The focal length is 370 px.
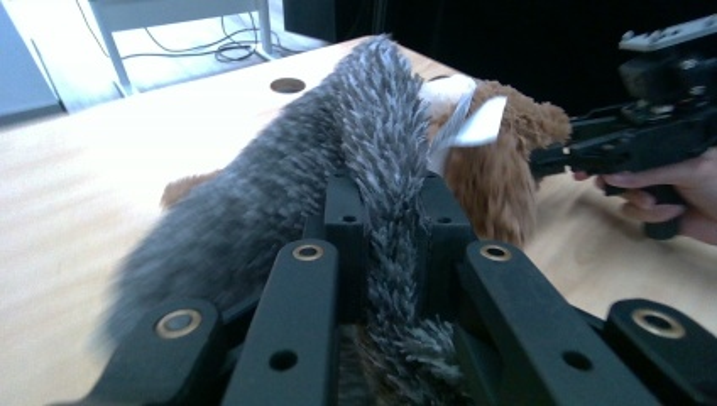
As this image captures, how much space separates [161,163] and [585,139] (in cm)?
39.3

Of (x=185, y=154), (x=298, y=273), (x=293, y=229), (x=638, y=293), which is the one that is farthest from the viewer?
(x=185, y=154)

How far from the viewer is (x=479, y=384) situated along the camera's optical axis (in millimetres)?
62

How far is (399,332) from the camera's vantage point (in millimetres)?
81

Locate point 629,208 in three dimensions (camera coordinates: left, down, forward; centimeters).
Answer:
(-23.2, 0.6, 30.8)

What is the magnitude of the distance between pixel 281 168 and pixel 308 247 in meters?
0.05

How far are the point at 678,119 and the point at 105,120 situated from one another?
21.29 inches

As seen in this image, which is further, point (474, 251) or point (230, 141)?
point (230, 141)

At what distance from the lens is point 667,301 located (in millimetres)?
286

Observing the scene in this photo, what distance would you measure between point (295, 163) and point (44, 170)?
1.219ft

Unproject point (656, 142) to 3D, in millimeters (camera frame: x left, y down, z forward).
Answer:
(-204, -40, 246)

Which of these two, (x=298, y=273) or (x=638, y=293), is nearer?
(x=298, y=273)

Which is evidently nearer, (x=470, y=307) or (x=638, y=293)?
(x=470, y=307)

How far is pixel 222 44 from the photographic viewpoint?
6.644 ft

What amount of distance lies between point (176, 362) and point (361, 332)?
43 mm

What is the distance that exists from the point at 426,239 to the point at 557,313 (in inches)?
1.24

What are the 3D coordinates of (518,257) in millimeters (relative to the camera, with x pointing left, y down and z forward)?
(-32, 11, 73)

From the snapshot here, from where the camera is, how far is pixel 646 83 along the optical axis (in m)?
0.25

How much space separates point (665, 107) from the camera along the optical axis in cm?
25.0

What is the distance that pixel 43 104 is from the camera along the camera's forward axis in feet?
4.82

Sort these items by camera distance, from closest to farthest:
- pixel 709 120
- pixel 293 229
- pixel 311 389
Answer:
1. pixel 311 389
2. pixel 293 229
3. pixel 709 120

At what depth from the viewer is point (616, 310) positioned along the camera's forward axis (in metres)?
0.06

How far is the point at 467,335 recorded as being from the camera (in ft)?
0.23
